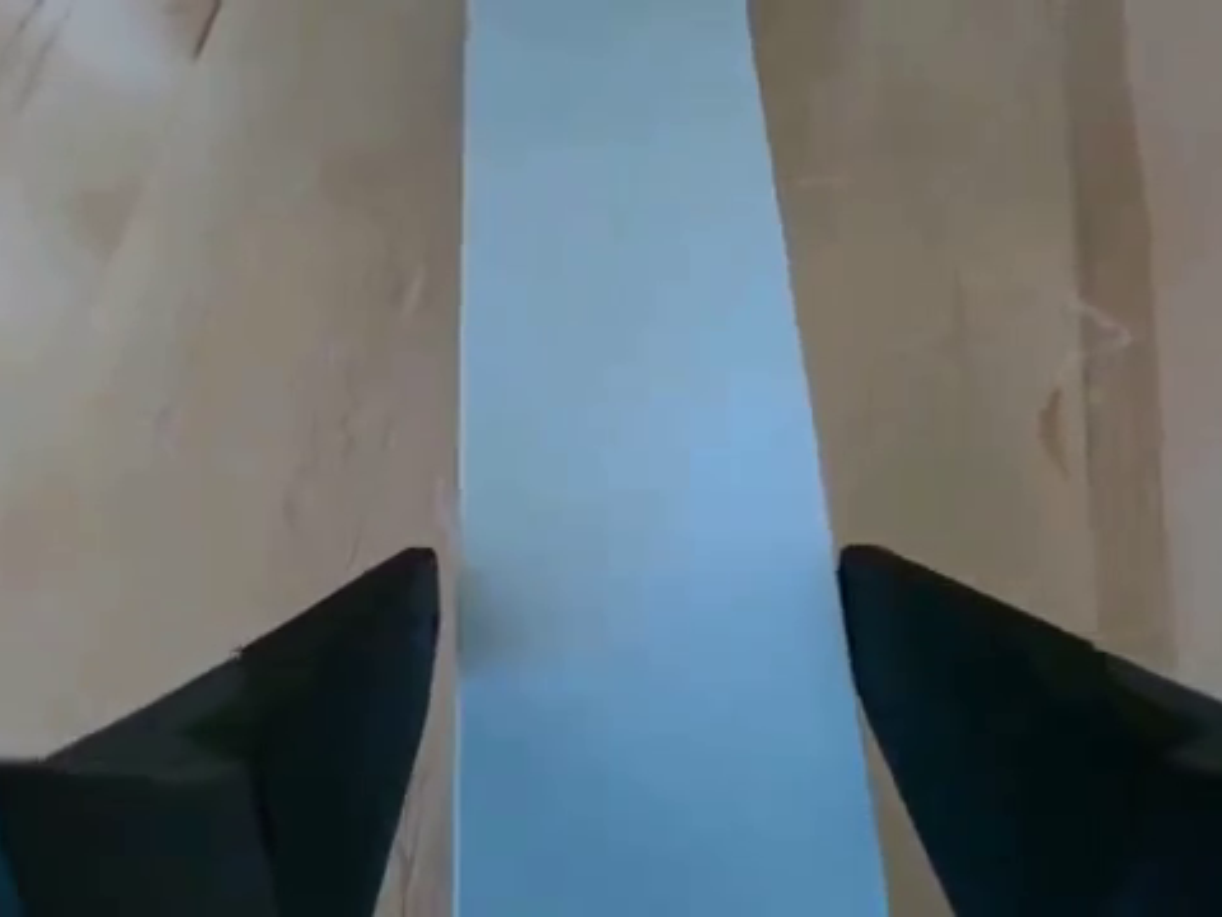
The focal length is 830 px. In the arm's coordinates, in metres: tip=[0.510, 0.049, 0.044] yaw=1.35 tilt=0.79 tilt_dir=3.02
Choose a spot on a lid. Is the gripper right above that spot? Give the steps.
Lid: at (619, 510)
Where the gripper would land: (646, 602)
Error right in the picture ≈ -0.003 m
Error up in the picture ≈ 0.012 m
Picture right, in the arm's axes = (cos(yaw), sin(yaw)) = (cos(1.35), sin(1.35)) = (0.219, 0.976)
Picture up, in the arm's axes = (-sin(yaw), cos(yaw)) = (-0.976, 0.219)
Move = error right × picture right + error up × picture up = -0.003 × (0.219, 0.976) + 0.012 × (-0.976, 0.219) = (-0.012, 0.000) m
Target = tip + move = (0.510, 0.049) + (-0.012, 0.000) = (0.498, 0.049) m
Length of the move = √((-0.012)² + 0.000²) = 0.012 m
Lined up (within 0.02 m)? 0.012 < 0.02, so yes
